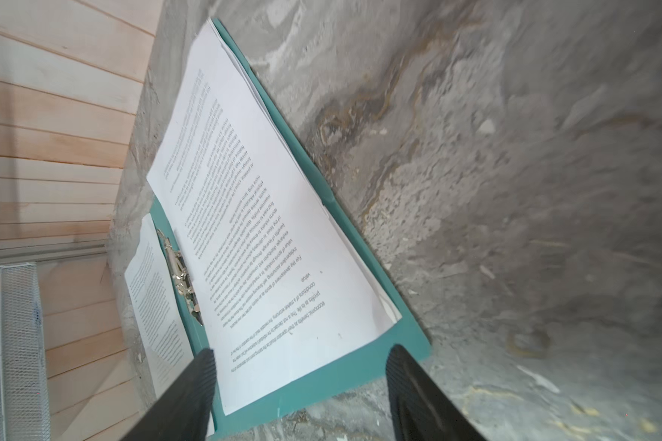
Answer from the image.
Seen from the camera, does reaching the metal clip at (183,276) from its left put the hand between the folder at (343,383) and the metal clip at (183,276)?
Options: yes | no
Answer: no
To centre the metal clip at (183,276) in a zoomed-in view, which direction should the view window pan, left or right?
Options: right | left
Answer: left
